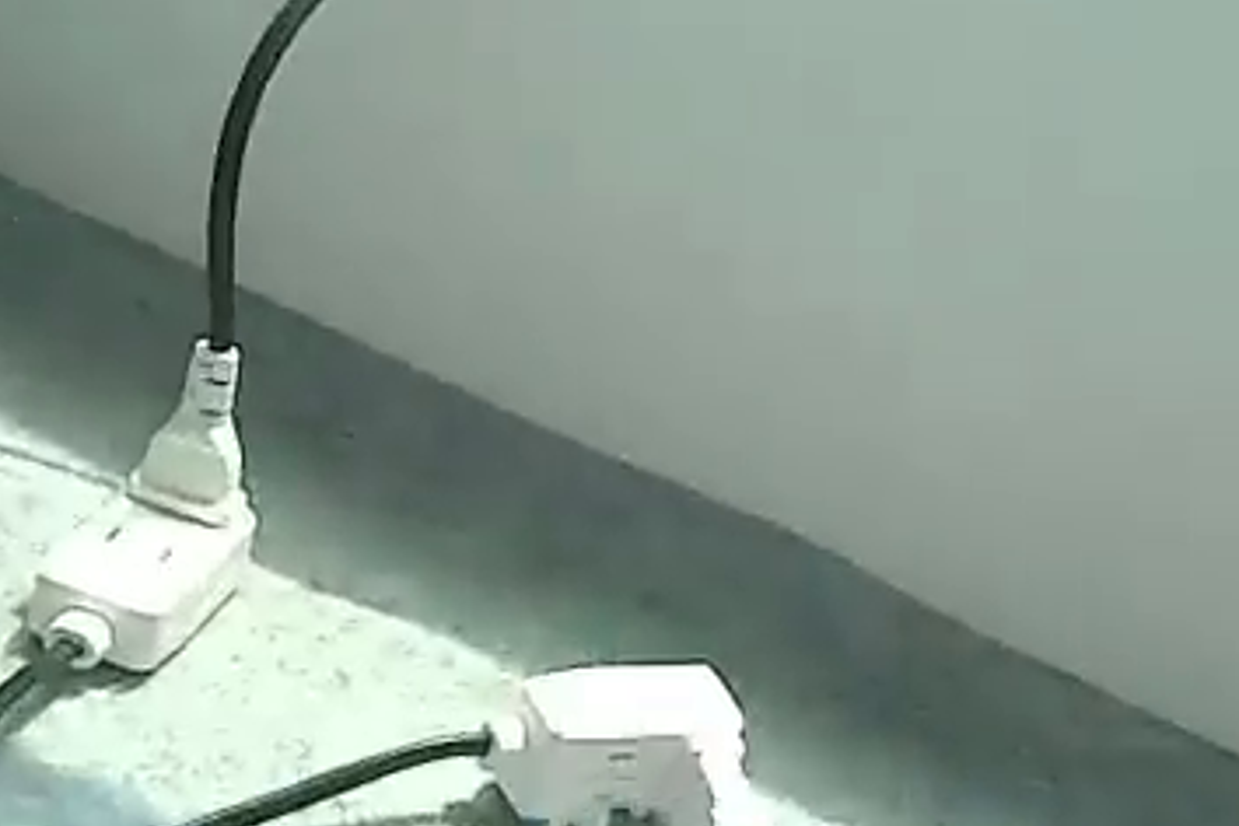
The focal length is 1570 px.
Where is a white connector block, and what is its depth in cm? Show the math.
Location: (127, 589)
Opposite edges: (96, 523), (198, 625)
Span in pixels = sqrt((198 - 96)^2 + (625 - 523)^2) = 144 px
Real span ≈ 3.0 cm
Depth = focal length * real span / span in pixels = 1570 * 3.0 / 144 = 32.7 cm
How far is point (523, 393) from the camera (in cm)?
48.4
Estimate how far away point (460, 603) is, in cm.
39.1
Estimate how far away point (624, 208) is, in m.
0.450
